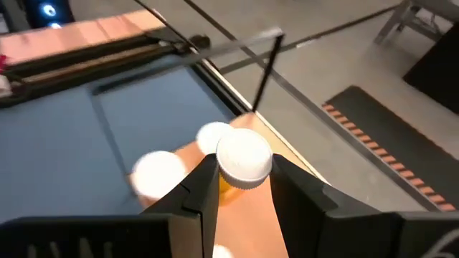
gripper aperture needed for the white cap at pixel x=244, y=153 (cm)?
2.3 cm.

